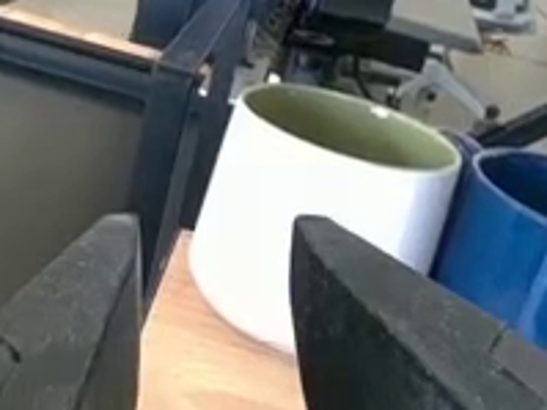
Operator: How much distance separates the camera from the point at (x=67, y=31) (metres)? Use a full sentence.
Robot: Measured from the camera, the point at (x=67, y=31) is 0.806 m away.
Operator: Is the point at (x=317, y=306) further back in the scene than the point at (x=402, y=227)? Yes or no?
Robot: No.
Operator: From the point at (x=67, y=31), how far is the point at (x=452, y=337) (metres)? Use a full sentence.
Robot: The distance of the point at (x=67, y=31) from the point at (x=452, y=337) is about 0.775 m.
Operator: What is the true 3D distance from the point at (x=317, y=306) to the point at (x=34, y=235) (metres)? Use a full sentence.
Robot: In the real scene, the point at (x=317, y=306) and the point at (x=34, y=235) are separated by 0.446 m, point to point.
Operator: What's the straight distance from the point at (x=501, y=174) over to the point at (x=402, y=227) (metres)? Use a full sentence.
Robot: Taking depth into account, the point at (x=501, y=174) and the point at (x=402, y=227) are 0.084 m apart.
